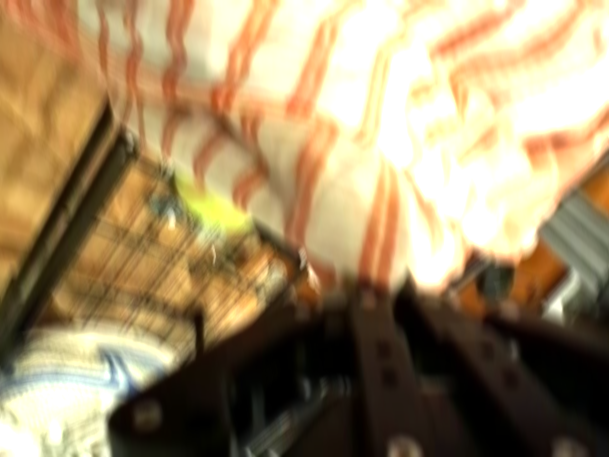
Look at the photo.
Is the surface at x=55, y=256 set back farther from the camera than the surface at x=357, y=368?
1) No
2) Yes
2) Yes
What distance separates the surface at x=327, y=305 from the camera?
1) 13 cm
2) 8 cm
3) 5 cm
1) 13 cm
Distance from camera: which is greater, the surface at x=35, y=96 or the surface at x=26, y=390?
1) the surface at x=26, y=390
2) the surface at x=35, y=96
2) the surface at x=35, y=96
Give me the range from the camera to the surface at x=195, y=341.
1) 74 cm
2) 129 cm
1) 74 cm
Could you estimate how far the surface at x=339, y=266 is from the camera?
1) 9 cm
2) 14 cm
2) 14 cm
